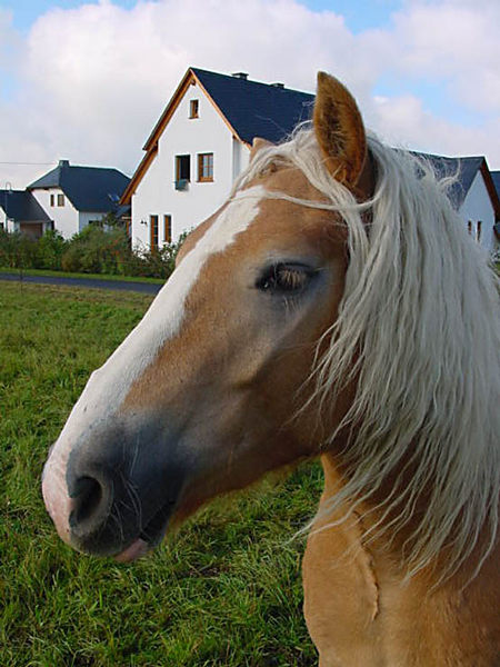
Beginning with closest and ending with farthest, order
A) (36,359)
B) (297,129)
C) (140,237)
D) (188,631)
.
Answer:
(297,129) → (188,631) → (36,359) → (140,237)

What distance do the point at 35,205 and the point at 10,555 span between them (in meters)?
53.2

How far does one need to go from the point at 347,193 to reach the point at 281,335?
1.21 ft

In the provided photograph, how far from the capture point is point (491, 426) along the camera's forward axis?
5.37ft

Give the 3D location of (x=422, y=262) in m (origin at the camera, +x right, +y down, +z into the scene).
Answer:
(0.40, -0.16, 1.51)

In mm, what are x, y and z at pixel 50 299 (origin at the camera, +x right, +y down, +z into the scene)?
(-4190, -712, 13883)

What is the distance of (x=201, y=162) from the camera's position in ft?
89.2

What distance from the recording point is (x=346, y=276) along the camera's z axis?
1500 mm

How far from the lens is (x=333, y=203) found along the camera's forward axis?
1.52 meters

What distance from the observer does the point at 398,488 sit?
5.41 ft

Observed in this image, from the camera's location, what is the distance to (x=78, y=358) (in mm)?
7207

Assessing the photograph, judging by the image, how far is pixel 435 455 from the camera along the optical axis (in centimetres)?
159

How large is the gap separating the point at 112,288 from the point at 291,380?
666 inches

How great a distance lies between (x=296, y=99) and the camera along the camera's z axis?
28250 millimetres

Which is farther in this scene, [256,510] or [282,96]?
[282,96]

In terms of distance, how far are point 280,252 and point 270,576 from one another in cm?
221

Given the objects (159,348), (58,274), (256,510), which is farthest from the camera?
(58,274)

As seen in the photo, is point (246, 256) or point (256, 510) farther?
point (256, 510)

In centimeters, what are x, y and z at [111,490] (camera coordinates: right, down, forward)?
(-28, 32, 135)

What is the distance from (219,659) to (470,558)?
1525mm

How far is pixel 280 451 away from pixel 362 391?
24 cm

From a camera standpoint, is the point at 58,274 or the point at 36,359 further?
the point at 58,274

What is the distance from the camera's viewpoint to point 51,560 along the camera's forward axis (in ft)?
10.9
